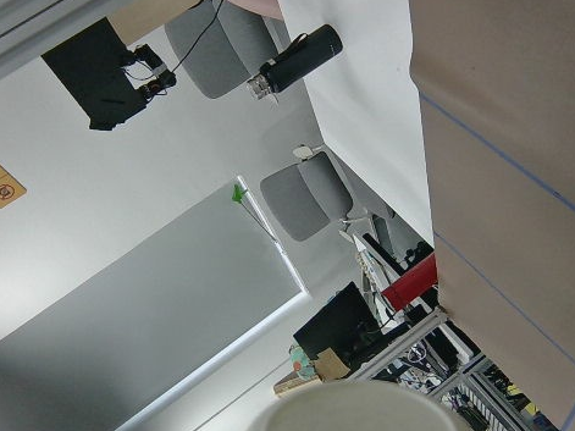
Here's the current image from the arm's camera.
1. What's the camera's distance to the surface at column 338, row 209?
318.7 centimeters
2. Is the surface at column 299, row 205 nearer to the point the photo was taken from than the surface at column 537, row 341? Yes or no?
no
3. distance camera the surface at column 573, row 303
82.4 centimeters
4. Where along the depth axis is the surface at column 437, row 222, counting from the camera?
111.1 centimeters
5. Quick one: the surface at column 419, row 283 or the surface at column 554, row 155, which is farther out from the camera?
the surface at column 419, row 283
